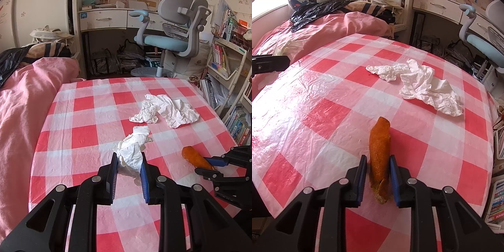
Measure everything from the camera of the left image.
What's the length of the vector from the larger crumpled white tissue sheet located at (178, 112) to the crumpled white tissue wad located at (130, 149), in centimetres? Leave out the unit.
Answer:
21.7
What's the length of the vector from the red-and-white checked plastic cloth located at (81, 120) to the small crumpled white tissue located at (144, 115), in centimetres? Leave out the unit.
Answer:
14.7
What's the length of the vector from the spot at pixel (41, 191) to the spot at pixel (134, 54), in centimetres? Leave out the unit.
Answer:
152.7
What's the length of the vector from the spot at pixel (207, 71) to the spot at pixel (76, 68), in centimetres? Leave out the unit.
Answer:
95.7
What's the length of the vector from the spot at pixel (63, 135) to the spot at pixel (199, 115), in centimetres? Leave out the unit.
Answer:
35.4
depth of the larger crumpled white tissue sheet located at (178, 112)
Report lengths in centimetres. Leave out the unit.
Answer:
27.5
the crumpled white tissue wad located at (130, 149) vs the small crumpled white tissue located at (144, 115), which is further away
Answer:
small crumpled white tissue
